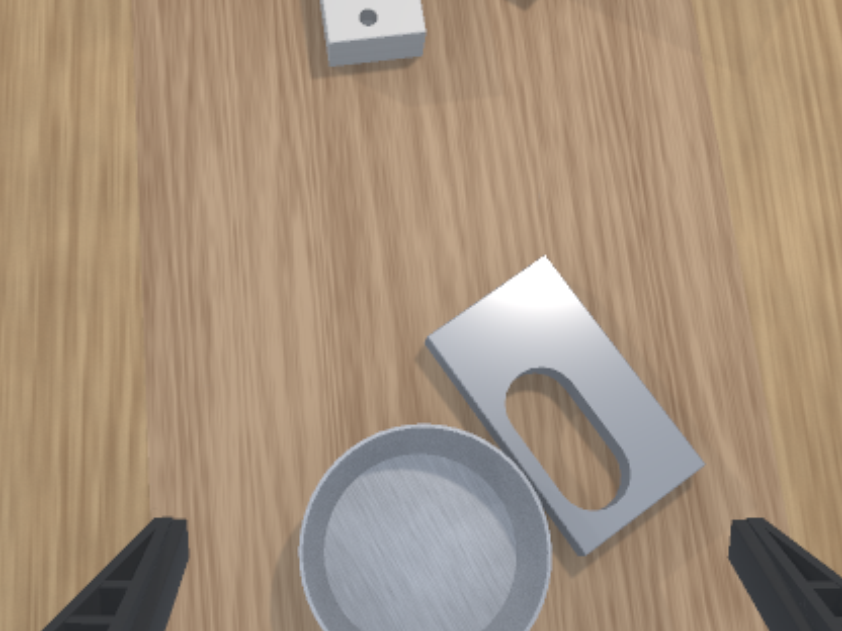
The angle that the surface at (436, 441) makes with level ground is 73°.
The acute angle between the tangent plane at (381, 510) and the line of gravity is 90°.
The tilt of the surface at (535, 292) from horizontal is 0°.
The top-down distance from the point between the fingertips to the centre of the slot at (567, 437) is 9 centimetres.
